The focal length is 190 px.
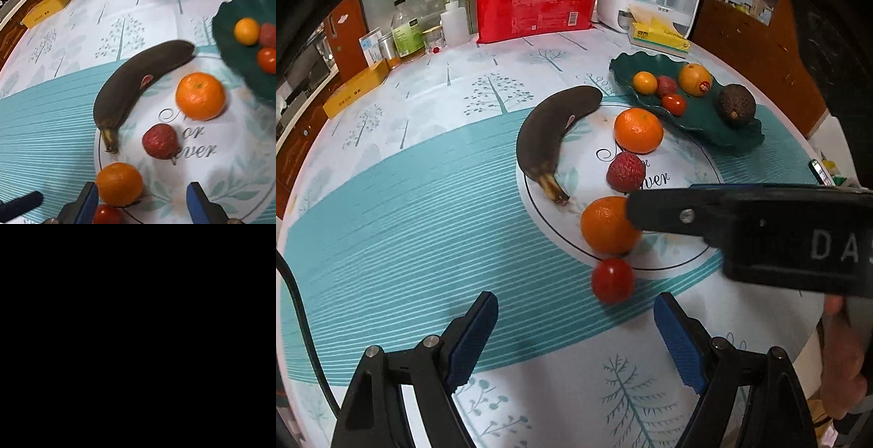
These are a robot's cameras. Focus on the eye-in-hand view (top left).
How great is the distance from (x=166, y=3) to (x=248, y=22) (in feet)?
0.590

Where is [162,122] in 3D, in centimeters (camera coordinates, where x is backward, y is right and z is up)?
(-19.3, 2.5, -1.0)

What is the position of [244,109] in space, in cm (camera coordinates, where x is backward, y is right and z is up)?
(-16.7, 10.3, 0.5)

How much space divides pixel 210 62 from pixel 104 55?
0.159 meters

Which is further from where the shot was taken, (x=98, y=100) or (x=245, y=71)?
(x=98, y=100)

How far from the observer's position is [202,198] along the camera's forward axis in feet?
0.305

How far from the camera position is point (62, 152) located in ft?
0.735

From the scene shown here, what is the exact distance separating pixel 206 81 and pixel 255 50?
0.098 m

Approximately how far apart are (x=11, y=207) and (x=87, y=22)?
38.1cm

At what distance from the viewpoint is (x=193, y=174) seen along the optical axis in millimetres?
156

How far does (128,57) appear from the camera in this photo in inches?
10.42

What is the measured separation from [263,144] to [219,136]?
0.043 meters

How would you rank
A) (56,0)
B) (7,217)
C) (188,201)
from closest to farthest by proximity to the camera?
(188,201) → (7,217) → (56,0)

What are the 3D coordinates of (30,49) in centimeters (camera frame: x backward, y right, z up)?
(-45.3, -29.4, 18.0)

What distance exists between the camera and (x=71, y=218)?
7.7cm

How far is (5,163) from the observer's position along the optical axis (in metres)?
0.264

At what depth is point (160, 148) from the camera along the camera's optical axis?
0.505 feet

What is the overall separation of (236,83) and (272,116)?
5.3cm

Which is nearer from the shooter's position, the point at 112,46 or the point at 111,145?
the point at 111,145

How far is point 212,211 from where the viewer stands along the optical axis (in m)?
0.081

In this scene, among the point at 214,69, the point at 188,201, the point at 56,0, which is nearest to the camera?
the point at 188,201

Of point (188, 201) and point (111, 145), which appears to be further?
point (111, 145)

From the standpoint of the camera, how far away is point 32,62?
396 mm
